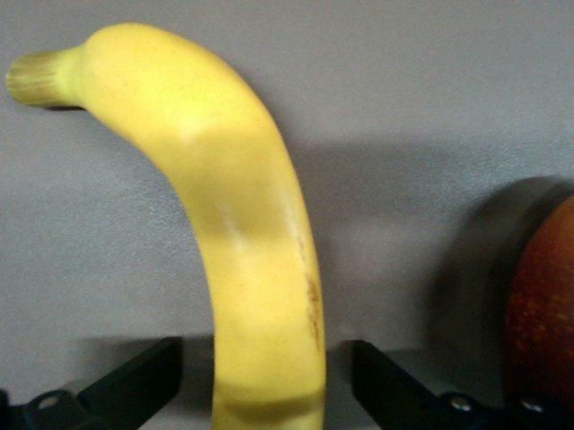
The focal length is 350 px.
Measured from the camera, the mango at (542, 313) is 9.6 centimeters away.
The camera is separated from the banana at (256, 252) by 9.5 centimeters.
The spot at pixel (302, 188) and the banana at (256, 252) are 4.5 centimeters apart.
